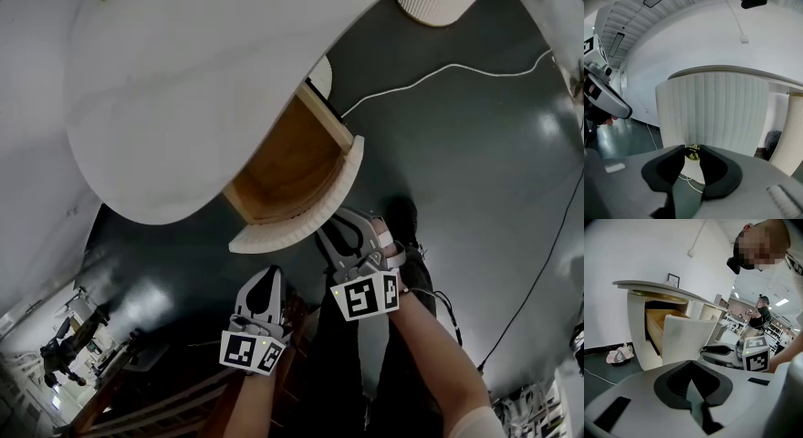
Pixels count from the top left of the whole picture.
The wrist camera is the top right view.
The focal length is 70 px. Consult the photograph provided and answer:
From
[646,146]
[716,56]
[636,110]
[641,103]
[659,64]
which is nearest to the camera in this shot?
[716,56]

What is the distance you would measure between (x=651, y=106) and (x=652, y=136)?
0.595 metres

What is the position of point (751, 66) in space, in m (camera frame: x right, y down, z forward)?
(0.609, -0.449, 0.559)

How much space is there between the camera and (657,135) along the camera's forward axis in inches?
47.17

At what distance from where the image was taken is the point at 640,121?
5.485 ft

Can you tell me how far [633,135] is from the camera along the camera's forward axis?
1.170m

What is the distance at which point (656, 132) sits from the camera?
128.5 cm

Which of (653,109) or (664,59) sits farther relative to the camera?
(653,109)

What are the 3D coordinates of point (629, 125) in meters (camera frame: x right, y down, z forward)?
(-1.850, 0.454, 1.606)

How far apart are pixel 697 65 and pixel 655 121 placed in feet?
4.157

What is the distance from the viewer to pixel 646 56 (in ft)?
3.895

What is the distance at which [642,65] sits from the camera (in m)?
1.287

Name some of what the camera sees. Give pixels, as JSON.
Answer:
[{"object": "ribbed column", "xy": [798, 130]}]

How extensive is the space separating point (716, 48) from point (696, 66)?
0.321 metres

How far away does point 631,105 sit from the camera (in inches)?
71.28

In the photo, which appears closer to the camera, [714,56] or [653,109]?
[714,56]

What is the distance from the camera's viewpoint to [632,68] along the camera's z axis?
1507 millimetres

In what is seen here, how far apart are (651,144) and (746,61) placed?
167.2 cm
